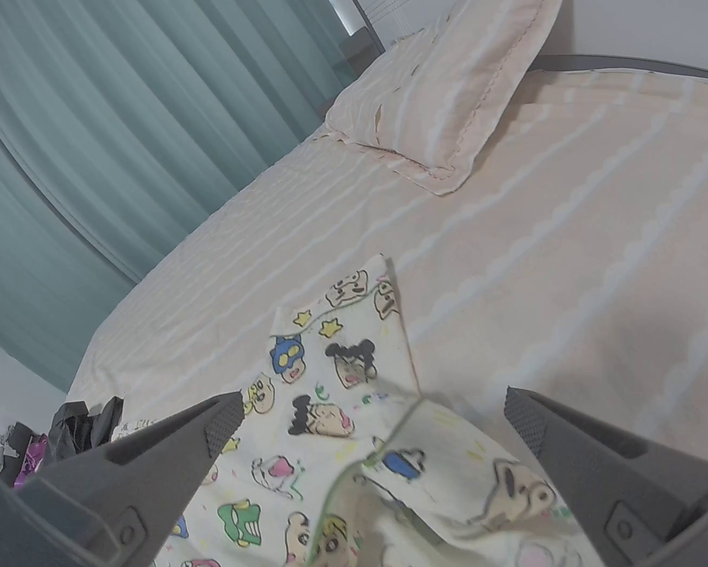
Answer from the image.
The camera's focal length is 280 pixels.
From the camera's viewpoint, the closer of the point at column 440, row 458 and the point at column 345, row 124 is the point at column 440, row 458.
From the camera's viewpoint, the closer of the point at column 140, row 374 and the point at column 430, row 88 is the point at column 430, row 88.
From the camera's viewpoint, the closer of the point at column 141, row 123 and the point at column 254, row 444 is the point at column 254, row 444.
